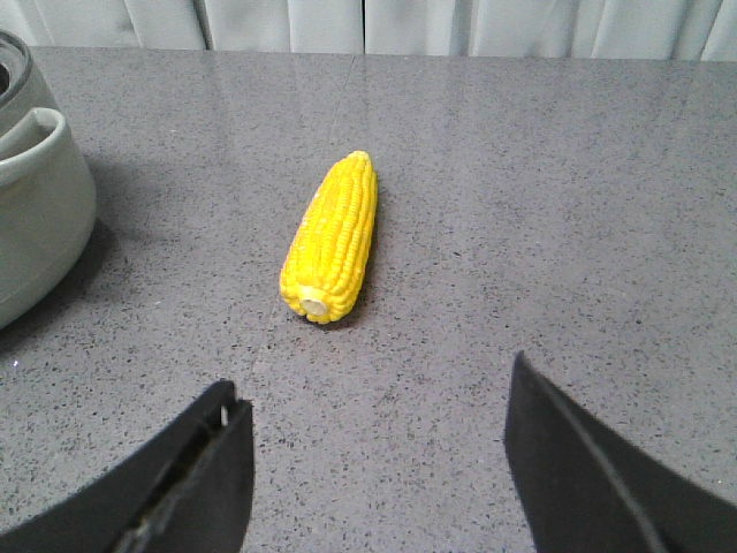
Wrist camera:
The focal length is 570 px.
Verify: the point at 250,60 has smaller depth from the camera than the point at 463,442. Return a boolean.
false
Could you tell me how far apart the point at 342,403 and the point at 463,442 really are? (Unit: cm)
7.1 centimeters
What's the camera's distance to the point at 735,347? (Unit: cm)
34.9 centimeters
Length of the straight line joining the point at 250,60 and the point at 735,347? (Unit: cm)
58.4 centimeters
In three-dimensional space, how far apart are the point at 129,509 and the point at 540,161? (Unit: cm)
49.3 centimeters
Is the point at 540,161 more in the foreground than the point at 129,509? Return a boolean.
false
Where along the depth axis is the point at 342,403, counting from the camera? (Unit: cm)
32.7 centimeters
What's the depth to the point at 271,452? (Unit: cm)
30.6 centimeters
